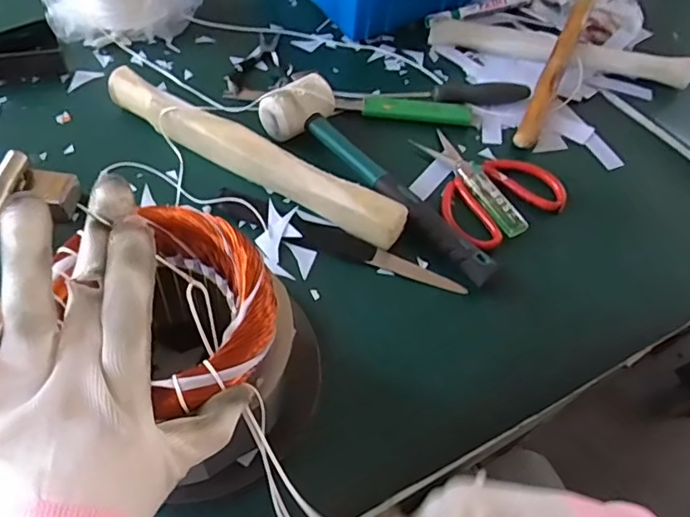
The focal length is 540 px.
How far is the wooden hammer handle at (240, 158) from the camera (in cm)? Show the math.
Opposite edges: (107, 84), (401, 232)
True size across the line of sight ~ 32.1 cm
Apparent size = sqrt((401 - 107)**2 + (232 - 84)**2) = 329 px
Depth = focal length * true size / apparent size = 540 * 32.1 / 329 = 52.7 cm
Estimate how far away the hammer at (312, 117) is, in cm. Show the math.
Opposite edges: (289, 83), (481, 288)
True size across the line of sight ~ 26.9 cm
Apparent size = sqrt((481 - 289)**2 + (288 - 83)**2) = 281 px
Depth = focal length * true size / apparent size = 540 * 26.9 / 281 = 51.7 cm
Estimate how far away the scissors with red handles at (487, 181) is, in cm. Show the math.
Opposite edges: (437, 131), (501, 243)
True size across the line of sight ~ 13.0 cm
Apparent size = sqrt((501 - 437)**2 + (243 - 131)**2) = 129 px
Depth = focal length * true size / apparent size = 540 * 13.0 / 129 = 54.4 cm
